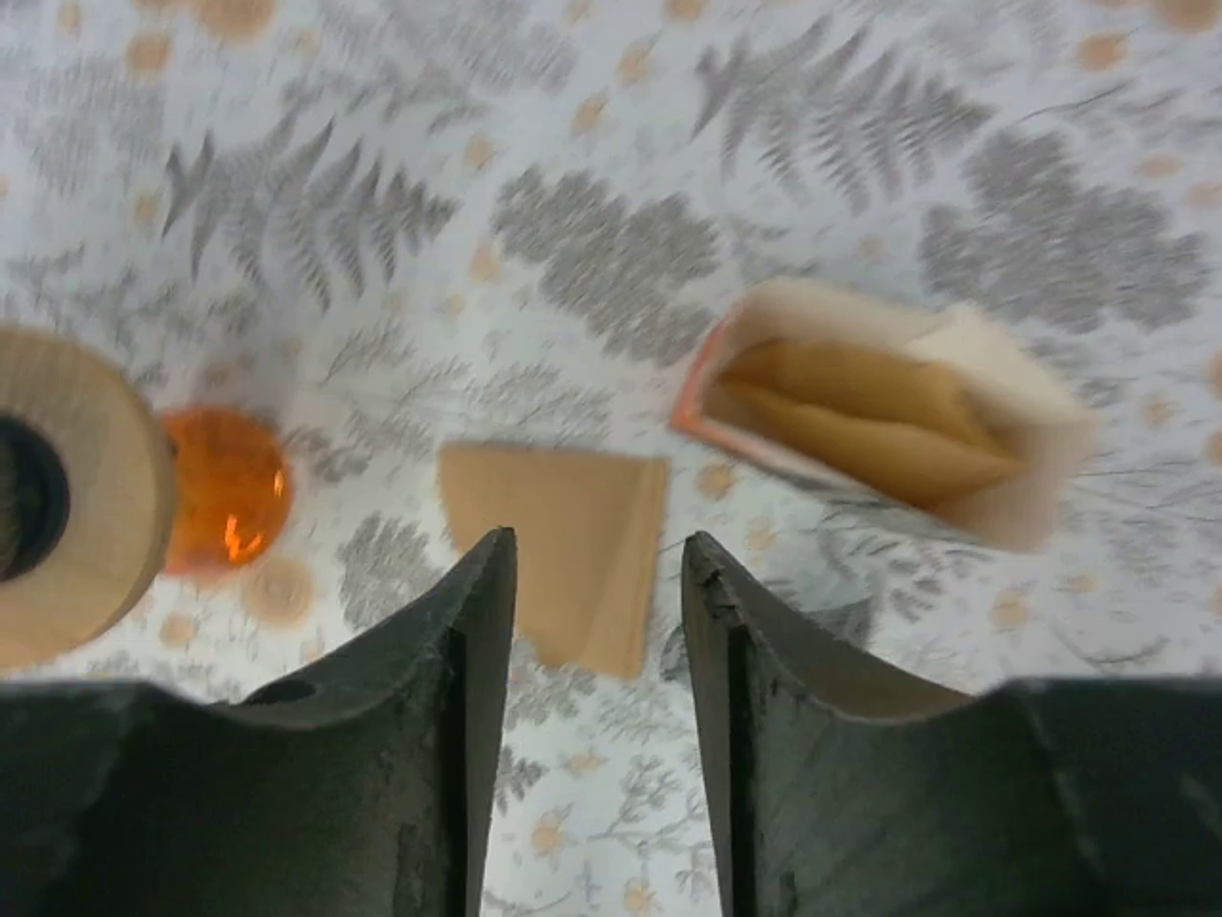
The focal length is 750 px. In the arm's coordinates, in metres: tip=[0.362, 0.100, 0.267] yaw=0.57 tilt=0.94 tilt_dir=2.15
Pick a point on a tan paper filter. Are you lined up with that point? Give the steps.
Tan paper filter: pixel (583, 511)
Spot straight below the gripper: (603, 522)
Error right in the image ≈ -0.011 m
Error up in the image ≈ 0.006 m
Image right, in the arm's axes = (cos(yaw), sin(yaw)) = (cos(0.57), sin(0.57)) = (0.842, 0.540)
Image up, in the arm's axes = (-sin(yaw), cos(yaw)) = (-0.540, 0.842)
Move = error right × image right + error up × image up = -0.011 × (0.842, 0.540) + 0.006 × (-0.540, 0.842) = (-0.013, -0.001) m
New position = tip + move = (0.362, 0.100) + (-0.013, -0.001) = (0.349, 0.099) m
Length of the move = √((-0.013)² + (-0.001)²) = 0.013 m
Lined up (within 0.02 m)? 0.013 < 0.02, so yes
